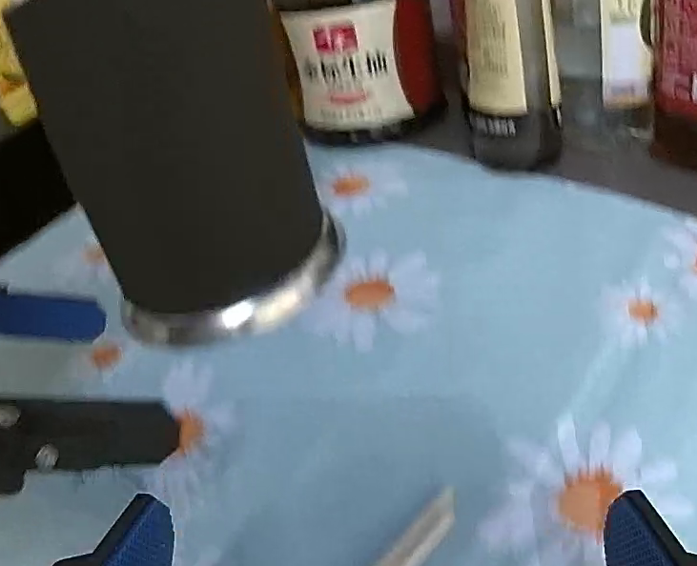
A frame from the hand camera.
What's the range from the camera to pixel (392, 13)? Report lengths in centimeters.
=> About 31.9 cm
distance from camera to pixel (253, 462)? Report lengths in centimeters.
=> About 19.8 cm
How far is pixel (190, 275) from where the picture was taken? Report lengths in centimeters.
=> About 24.0 cm
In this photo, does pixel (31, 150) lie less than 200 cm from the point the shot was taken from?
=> Yes
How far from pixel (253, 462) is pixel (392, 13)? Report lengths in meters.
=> About 0.259 m
